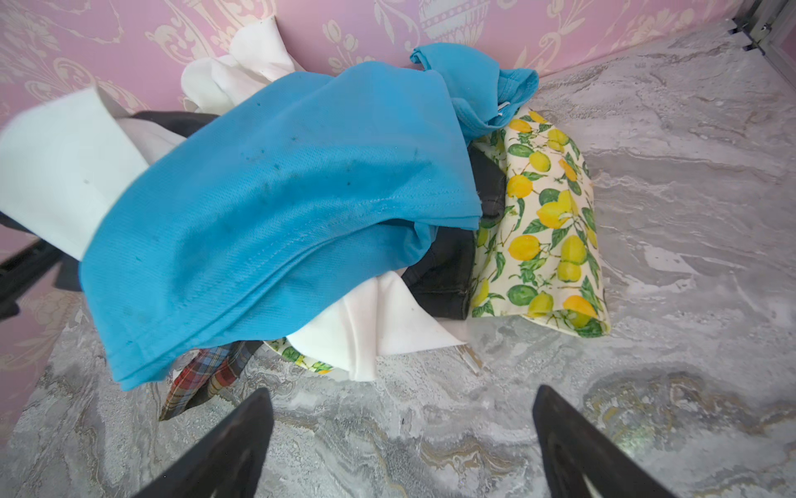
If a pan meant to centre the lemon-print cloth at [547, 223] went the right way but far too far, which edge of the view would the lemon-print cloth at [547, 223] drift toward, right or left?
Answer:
left
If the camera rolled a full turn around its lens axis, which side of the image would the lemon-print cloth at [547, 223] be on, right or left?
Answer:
right
